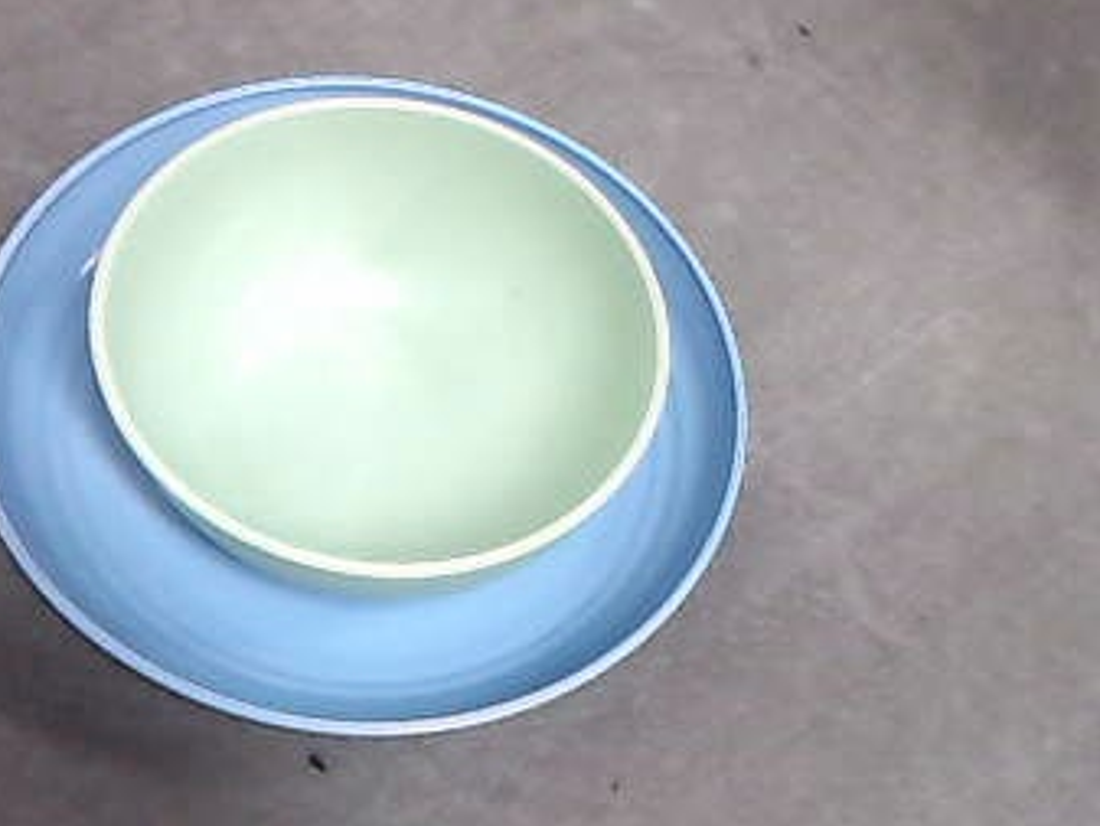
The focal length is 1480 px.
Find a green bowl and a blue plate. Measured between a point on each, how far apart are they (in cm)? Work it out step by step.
Green bowl: pixel (383, 331), depth ≈ 41.5 cm
Blue plate: pixel (262, 648), depth ≈ 36.6 cm
Offset across the image ≈ 8.9 cm
Depth offset = 41.5 - 36.6 = 4.9 cm
Total distance = √(offset across the image² + depth offset²) = √(8.9² + 4.9²) = 10.2 cm
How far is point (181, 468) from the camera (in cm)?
36.6
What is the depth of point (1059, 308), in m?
0.465
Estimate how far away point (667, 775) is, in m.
0.379
